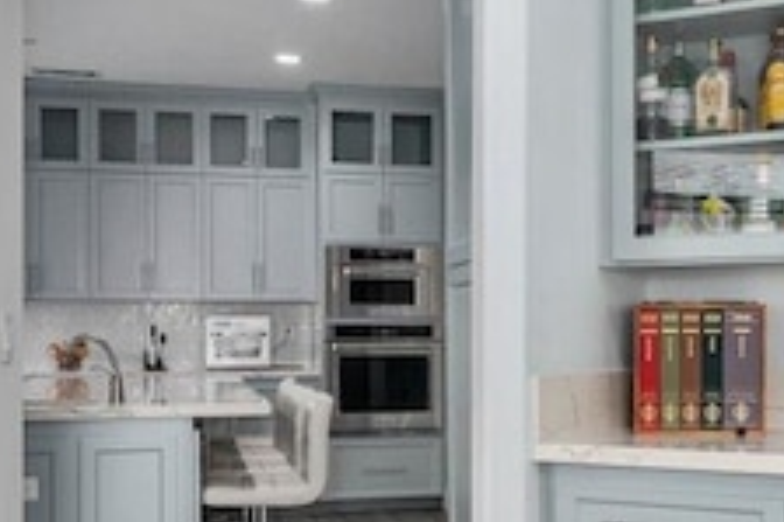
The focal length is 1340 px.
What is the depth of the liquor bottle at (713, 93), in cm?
320.9
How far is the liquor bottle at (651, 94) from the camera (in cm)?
323.0
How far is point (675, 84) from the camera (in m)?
3.236
